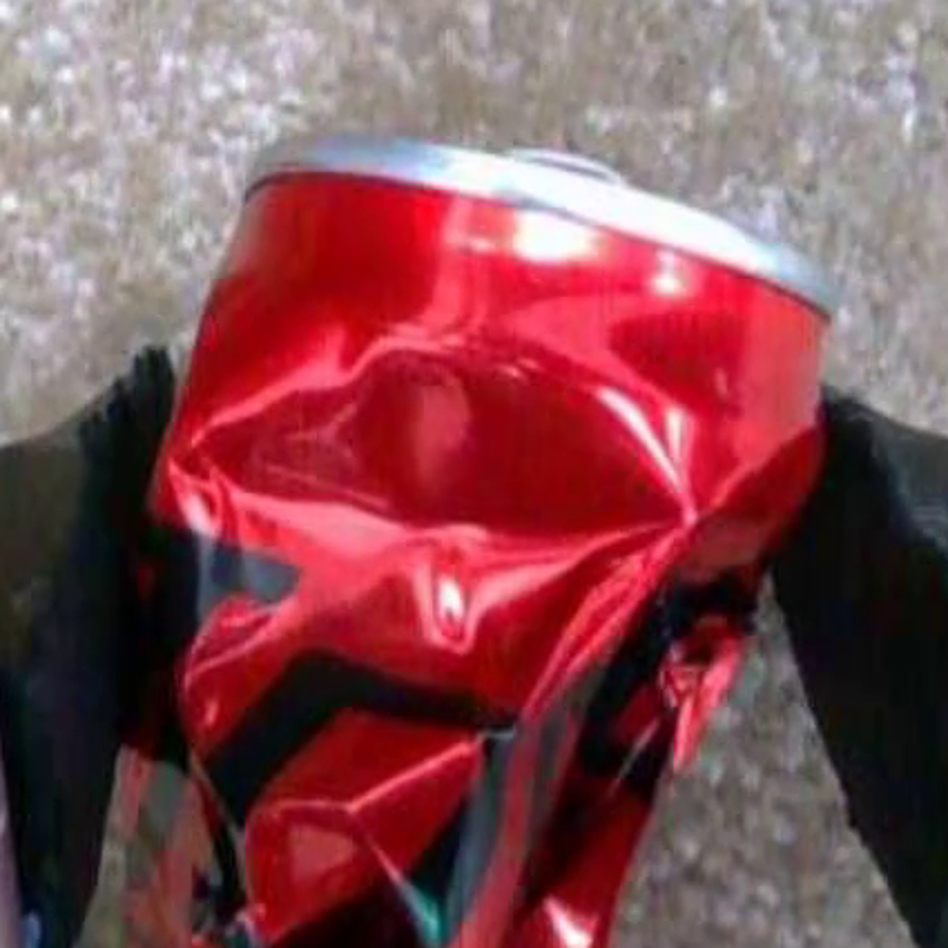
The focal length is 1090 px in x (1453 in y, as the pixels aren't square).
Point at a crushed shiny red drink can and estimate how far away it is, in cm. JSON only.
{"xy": [489, 458], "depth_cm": 9.4}
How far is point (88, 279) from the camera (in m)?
0.15
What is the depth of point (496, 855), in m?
0.10
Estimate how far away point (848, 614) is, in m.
0.11
